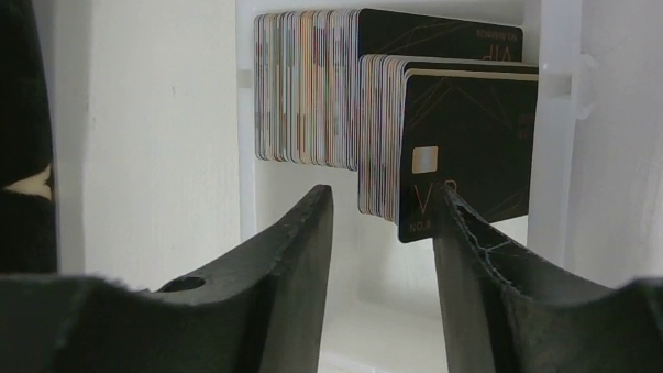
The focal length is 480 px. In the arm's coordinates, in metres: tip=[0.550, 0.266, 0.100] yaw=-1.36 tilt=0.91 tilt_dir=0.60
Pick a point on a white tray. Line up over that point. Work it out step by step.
White tray: pixel (382, 331)
Spot straight below the gripper: (379, 193)
Error right in the picture ≈ -0.044 m
Error up in the picture ≈ -0.094 m
Picture right, in the arm's axes = (cos(yaw), sin(yaw)) = (cos(-1.36), sin(-1.36)) = (0.209, -0.978)
Picture up, in the arm's axes = (-sin(yaw), cos(yaw)) = (0.978, 0.209)
Move = error right * picture right + error up * picture up = -0.044 * (0.209, -0.978) + (-0.094) * (0.978, 0.209) = (-0.101, 0.023) m
Goal = tip + move = (0.550, 0.266) + (-0.101, 0.023) = (0.449, 0.289) m
Distance to move = sqrt((-0.101)^2 + 0.023^2) = 0.104 m
Already lined up (within 0.02 m)? 0.104 >= 0.02, so no
